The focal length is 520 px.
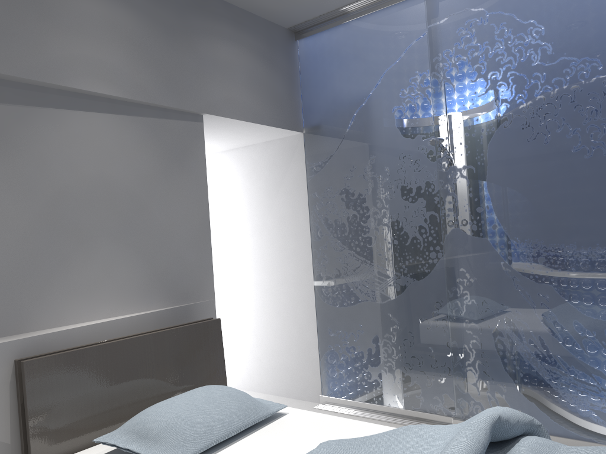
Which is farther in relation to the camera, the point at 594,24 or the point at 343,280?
the point at 343,280

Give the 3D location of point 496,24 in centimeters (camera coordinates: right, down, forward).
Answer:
(109, -114, 294)

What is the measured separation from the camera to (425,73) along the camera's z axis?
128 inches

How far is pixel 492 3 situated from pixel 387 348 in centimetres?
219

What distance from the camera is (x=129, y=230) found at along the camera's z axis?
2690 mm

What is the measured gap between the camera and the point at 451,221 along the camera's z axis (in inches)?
123

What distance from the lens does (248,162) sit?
4242mm

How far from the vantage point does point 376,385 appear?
11.6 feet

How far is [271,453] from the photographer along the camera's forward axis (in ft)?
6.48

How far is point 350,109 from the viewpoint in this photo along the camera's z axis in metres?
3.59

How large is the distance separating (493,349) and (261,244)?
193cm

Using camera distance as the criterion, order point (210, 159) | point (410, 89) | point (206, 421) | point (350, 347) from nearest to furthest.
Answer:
1. point (206, 421)
2. point (410, 89)
3. point (350, 347)
4. point (210, 159)

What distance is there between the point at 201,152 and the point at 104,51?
767mm

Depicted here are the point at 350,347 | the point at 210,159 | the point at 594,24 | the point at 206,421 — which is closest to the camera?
the point at 206,421

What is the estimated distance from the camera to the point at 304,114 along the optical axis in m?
3.84

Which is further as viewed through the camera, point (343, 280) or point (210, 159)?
point (210, 159)

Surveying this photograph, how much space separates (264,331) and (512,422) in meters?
2.61

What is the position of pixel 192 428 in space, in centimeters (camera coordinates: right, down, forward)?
(-42, 77, 201)

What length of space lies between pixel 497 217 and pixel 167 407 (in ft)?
6.60

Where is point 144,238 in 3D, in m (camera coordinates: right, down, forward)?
(-0.83, 0.06, 2.76)

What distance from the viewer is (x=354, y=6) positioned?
350 cm

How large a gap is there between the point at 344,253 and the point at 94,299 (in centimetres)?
173

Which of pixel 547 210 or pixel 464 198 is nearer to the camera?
pixel 547 210
